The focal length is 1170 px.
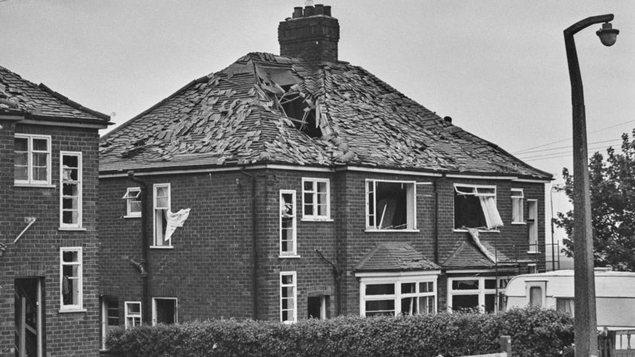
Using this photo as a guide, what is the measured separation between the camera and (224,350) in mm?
30516

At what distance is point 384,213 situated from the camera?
3912 centimetres

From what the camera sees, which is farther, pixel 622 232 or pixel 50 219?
pixel 622 232

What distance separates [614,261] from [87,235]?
22.1 metres

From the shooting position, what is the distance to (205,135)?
3772 cm

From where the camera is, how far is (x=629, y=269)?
44250 millimetres

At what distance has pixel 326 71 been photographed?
137ft

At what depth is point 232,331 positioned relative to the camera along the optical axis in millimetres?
30375

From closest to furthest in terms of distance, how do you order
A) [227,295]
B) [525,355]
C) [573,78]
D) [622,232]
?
[573,78] < [525,355] < [227,295] < [622,232]

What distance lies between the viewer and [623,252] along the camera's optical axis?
146ft

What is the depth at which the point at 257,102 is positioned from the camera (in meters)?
38.0

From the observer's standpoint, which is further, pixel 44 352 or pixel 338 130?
pixel 338 130

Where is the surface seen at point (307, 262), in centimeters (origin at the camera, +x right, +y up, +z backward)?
(-30, -259, -3619)

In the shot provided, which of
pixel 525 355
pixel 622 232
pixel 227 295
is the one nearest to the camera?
pixel 525 355

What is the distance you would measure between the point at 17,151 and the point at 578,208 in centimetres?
1573

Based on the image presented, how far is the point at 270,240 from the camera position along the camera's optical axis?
3500 centimetres

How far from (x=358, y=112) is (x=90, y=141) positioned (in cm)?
1172

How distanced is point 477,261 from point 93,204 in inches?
578

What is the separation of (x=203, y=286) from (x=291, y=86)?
322 inches

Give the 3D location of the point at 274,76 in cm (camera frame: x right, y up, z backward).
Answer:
(-149, 352, -4056)

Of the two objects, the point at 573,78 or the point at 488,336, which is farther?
the point at 488,336

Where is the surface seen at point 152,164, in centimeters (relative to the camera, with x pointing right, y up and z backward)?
(-531, 46, -3759)

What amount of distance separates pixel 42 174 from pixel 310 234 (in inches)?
357
